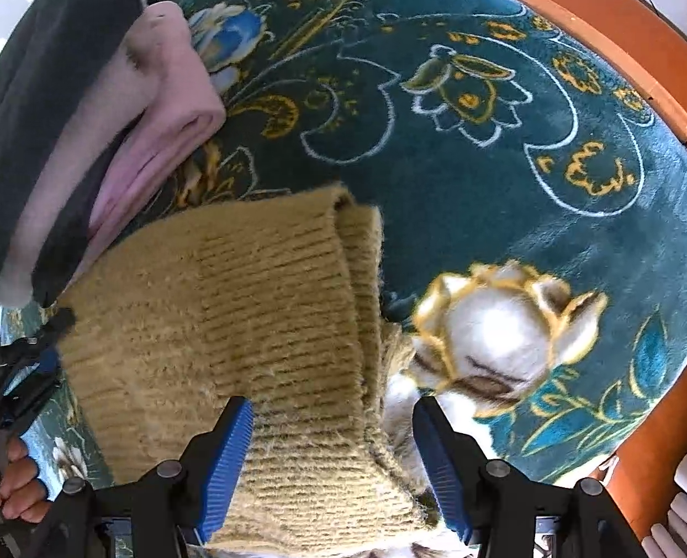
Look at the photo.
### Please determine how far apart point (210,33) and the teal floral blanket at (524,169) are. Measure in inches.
Around 12.1 in.

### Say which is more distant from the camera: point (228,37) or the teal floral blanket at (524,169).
Point (228,37).

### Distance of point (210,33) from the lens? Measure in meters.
Around 0.253 m.

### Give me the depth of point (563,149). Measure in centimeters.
Around 14.8 cm.

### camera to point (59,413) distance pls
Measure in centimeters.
Around 35.4 cm.

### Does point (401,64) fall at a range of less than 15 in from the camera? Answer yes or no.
Yes.

